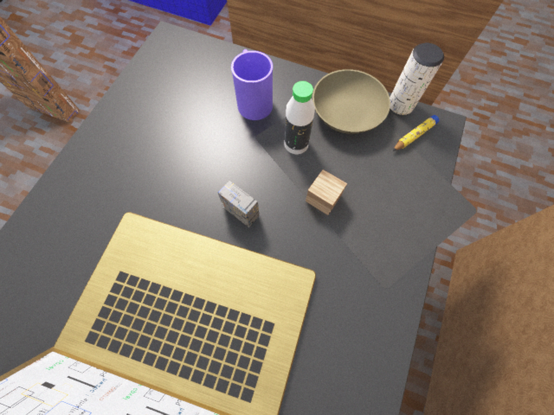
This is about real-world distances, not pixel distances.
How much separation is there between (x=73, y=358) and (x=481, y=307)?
1011 mm

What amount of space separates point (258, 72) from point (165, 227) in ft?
1.12

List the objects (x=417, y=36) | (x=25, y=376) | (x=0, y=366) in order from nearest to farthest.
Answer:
(x=25, y=376), (x=0, y=366), (x=417, y=36)

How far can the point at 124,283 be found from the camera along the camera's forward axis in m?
0.51

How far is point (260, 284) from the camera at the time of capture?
1.686ft

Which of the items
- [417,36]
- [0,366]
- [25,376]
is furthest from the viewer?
[417,36]

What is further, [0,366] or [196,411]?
[0,366]

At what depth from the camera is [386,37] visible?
3.041 feet

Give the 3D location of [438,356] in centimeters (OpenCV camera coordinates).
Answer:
(53.7, 49.7, 106.8)

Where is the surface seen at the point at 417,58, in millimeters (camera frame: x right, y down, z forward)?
(235, -250, 537)

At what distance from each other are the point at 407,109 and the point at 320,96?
172mm

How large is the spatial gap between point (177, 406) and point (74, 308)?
224mm

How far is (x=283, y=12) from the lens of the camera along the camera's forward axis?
984 millimetres

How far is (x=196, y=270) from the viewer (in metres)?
0.52

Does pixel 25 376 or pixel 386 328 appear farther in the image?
pixel 386 328

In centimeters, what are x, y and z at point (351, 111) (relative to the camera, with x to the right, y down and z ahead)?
(15.0, -19.6, 65.3)

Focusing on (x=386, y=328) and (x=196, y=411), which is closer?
(x=196, y=411)

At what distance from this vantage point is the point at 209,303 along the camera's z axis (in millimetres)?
501

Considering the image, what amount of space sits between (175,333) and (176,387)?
73mm

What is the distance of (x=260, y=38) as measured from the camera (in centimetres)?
110.5

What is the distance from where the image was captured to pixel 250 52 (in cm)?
57.7

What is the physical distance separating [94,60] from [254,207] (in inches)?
60.17

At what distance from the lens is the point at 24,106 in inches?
57.41
